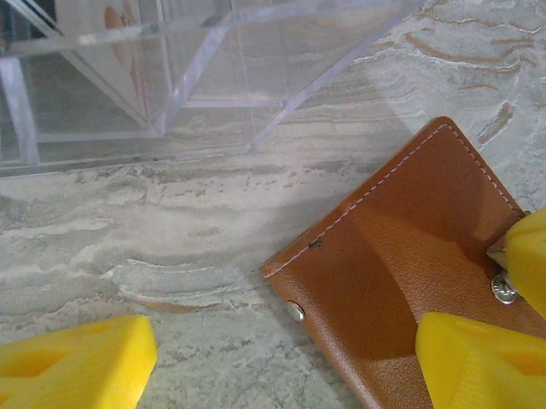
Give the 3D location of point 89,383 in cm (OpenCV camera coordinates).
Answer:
(-3.8, 3.6, 6.7)

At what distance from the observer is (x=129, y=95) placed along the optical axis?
4.05 inches

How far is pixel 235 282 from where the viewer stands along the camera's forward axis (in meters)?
0.101

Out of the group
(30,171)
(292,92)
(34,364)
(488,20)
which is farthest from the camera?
(488,20)

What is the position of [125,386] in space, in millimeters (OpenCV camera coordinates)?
(-37, 44, 81)

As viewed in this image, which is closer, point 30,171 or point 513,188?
point 30,171

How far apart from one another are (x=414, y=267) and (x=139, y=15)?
118 millimetres

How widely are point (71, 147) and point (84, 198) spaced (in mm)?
16

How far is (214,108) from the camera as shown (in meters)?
0.109

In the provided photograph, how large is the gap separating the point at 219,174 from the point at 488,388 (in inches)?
3.33

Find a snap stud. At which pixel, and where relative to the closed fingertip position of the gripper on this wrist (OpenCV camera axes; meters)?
(296, 311), offset (0.004, -0.006, 0.000)

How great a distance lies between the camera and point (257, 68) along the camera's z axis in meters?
0.114

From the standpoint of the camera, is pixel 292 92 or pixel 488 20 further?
pixel 488 20

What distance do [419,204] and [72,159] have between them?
103mm

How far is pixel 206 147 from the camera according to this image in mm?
106

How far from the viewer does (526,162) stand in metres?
0.131

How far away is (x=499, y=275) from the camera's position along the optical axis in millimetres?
100

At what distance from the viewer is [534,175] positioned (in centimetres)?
13.1

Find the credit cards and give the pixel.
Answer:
[95, 17]
